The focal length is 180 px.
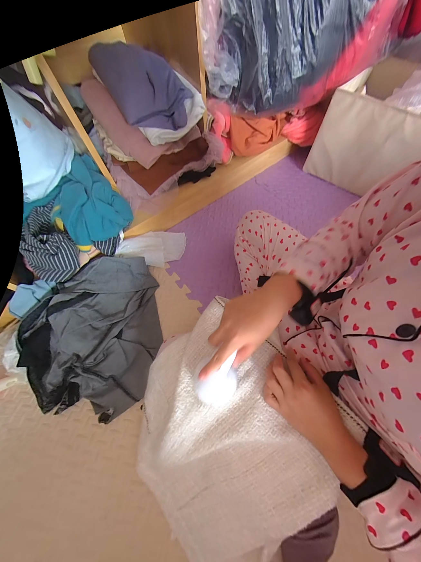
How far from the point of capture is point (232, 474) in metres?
0.336

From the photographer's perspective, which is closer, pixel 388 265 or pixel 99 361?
pixel 388 265

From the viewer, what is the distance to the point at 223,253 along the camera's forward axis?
0.702 m

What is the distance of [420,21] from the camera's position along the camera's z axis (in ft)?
2.003

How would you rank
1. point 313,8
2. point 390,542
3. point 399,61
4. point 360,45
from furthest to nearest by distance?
point 399,61 → point 360,45 → point 313,8 → point 390,542

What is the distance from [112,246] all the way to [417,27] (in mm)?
1265

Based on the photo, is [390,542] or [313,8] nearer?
[390,542]

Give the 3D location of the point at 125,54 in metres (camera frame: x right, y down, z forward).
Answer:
(-0.238, -0.637, 0.520)

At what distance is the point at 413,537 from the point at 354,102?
998 mm

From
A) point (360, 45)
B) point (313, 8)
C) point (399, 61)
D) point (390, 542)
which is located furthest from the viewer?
point (399, 61)

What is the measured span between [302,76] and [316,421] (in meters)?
0.910

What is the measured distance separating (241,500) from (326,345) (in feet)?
1.052

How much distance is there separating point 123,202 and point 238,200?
475 mm

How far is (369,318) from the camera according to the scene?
0.722 ft

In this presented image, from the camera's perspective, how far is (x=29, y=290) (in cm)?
55.5

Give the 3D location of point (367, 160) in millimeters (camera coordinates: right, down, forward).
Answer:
(586, -447, 689)

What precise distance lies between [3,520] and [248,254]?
0.846m

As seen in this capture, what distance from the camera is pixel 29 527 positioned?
405mm

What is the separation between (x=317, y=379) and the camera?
1.082ft

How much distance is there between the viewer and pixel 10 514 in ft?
1.360

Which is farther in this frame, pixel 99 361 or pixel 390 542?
pixel 99 361

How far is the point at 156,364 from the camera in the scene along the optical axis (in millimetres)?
420

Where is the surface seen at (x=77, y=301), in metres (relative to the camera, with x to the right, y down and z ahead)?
(-0.391, 0.060, 0.543)
